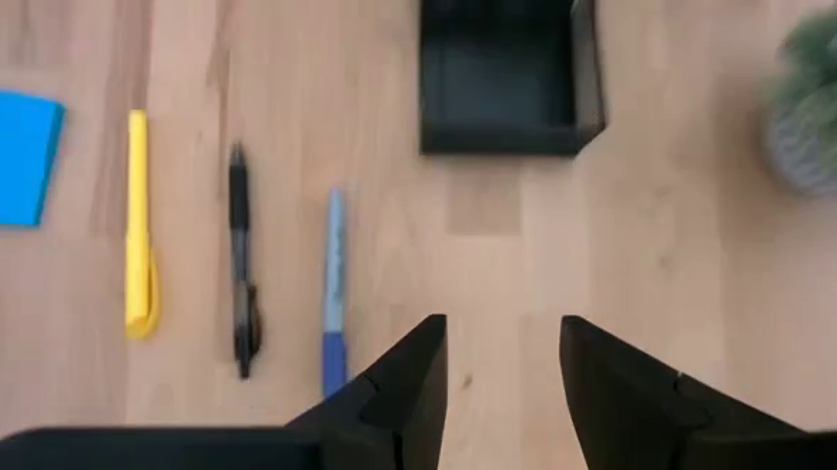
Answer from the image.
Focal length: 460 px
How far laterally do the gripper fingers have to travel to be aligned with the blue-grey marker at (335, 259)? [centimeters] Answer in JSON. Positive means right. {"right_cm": -8.4}
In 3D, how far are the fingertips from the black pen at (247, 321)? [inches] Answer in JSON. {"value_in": 8.4}
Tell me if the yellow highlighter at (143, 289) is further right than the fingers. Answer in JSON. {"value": false}
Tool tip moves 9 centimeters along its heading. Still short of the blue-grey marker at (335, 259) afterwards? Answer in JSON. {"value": true}
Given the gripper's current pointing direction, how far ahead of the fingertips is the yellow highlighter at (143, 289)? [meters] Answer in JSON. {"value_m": 0.144}
